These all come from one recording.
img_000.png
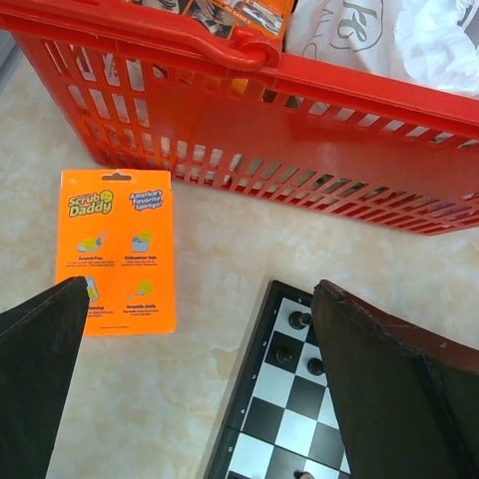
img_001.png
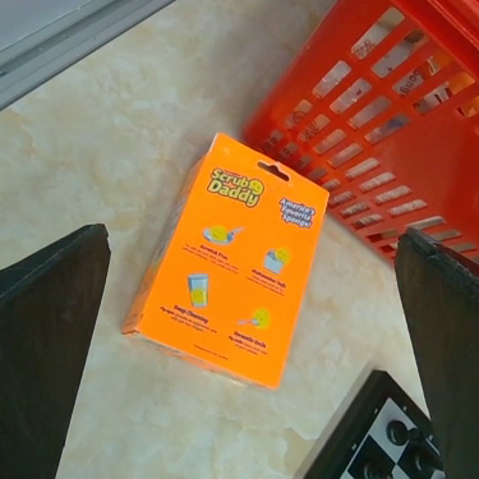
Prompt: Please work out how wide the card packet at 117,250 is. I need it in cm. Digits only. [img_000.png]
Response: 10.3

